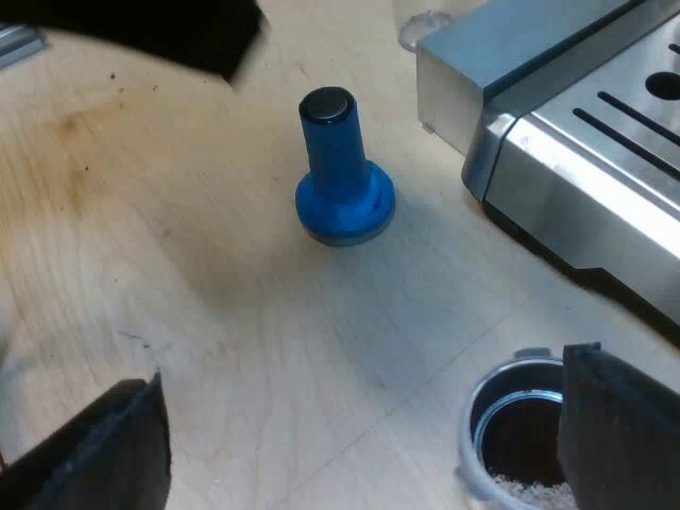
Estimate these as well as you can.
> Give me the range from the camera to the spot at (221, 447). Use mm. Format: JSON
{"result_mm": 268}
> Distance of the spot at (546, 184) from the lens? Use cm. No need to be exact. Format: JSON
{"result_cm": 27}
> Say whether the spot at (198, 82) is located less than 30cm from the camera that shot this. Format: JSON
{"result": false}
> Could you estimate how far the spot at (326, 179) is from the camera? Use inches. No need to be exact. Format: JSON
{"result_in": 12}
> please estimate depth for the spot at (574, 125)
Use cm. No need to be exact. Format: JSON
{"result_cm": 28}
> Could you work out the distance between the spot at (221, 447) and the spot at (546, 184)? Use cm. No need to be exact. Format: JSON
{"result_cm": 17}
